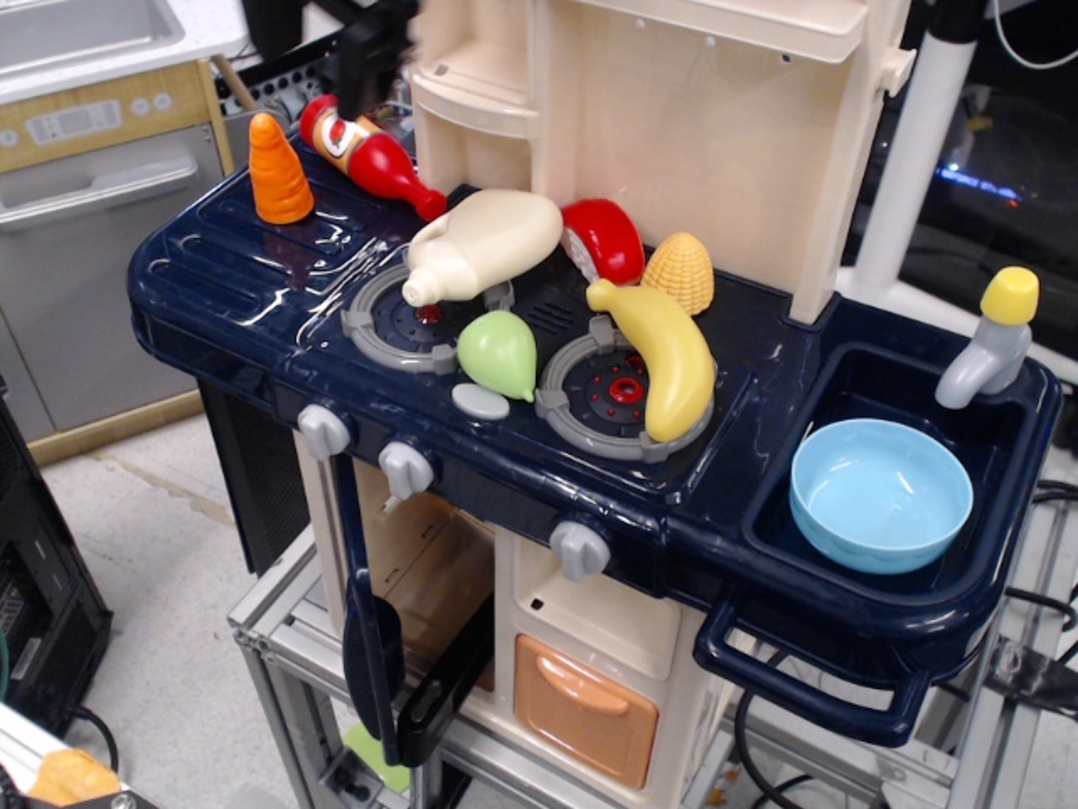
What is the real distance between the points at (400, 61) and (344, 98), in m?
0.037
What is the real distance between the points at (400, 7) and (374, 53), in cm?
2.6
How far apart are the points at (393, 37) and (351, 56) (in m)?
0.019
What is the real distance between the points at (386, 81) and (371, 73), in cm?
2.8
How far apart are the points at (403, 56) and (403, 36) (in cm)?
0.8
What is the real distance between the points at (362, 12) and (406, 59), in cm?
2.7
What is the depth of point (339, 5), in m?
0.419
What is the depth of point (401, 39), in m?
0.412
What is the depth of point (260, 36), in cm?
45.5
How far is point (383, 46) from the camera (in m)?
0.417
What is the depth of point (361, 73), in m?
0.422
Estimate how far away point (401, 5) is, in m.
0.398
